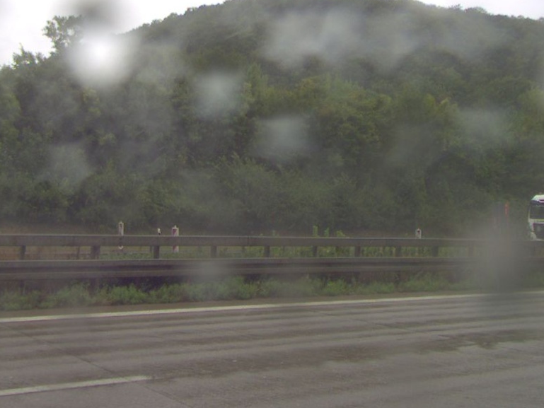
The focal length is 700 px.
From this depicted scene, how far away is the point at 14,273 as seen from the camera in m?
10.5

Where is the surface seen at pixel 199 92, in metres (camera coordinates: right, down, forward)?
(-5.12, -7.50, 48.71)

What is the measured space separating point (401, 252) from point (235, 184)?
2768 centimetres

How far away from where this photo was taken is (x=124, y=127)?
4408 centimetres

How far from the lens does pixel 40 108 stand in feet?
128

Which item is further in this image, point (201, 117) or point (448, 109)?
point (448, 109)

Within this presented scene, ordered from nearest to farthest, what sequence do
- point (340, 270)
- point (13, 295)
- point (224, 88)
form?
point (13, 295)
point (340, 270)
point (224, 88)

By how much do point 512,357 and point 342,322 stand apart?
17.0 meters

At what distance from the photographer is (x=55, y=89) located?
1553 inches

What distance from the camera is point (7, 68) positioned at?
39.8m

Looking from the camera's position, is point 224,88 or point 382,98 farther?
point 382,98

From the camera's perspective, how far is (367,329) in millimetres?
9888

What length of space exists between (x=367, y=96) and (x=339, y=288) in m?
43.9

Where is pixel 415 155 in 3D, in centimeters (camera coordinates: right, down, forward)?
(1122, -373, 6058)

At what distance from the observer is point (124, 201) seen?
3896cm

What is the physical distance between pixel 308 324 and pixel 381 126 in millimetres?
47528

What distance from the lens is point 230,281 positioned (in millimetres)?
13143

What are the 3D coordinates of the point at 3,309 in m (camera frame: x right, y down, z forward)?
(-4.02, 1.54, 9.95)

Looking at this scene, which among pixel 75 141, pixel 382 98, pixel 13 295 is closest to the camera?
pixel 13 295

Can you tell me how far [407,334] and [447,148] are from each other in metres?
53.5

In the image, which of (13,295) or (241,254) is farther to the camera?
(241,254)

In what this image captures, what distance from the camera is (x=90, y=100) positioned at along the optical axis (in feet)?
136

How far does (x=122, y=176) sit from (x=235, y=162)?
7757 millimetres
